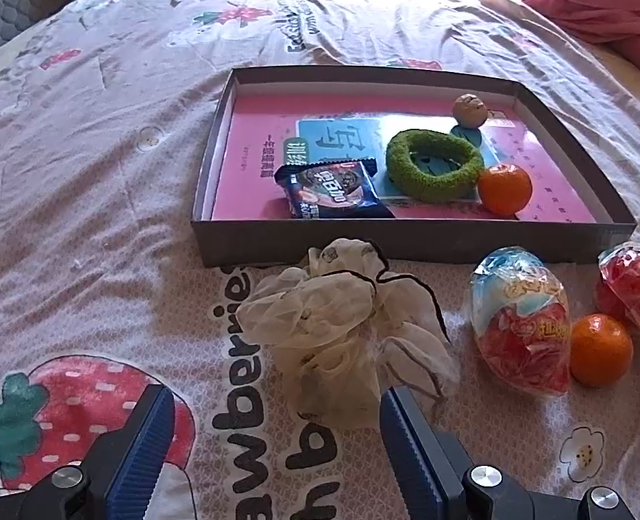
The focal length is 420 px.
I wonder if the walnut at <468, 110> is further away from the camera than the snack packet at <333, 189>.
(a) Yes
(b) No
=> a
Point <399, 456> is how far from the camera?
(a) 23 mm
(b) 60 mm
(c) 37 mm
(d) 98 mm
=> d
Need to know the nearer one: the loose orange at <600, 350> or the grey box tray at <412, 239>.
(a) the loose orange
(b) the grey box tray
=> a
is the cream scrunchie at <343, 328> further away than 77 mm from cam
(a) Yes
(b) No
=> a
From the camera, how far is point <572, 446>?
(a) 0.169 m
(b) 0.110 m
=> a
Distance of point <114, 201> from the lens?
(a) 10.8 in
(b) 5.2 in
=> a
